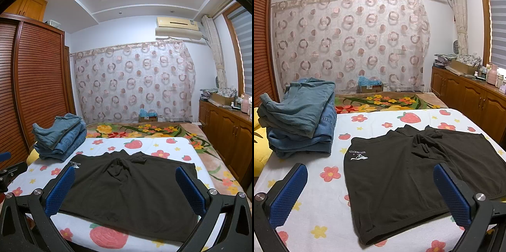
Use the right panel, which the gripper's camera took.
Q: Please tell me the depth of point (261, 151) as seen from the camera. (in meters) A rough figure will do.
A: Close to 0.43 m.
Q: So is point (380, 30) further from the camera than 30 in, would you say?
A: Yes
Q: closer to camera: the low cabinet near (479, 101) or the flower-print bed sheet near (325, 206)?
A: That would be the flower-print bed sheet.
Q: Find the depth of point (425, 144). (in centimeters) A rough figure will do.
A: 37 cm.
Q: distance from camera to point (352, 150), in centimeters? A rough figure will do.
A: The camera is 34 cm from point (352, 150).
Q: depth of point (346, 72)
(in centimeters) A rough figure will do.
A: I'd say 200 cm.
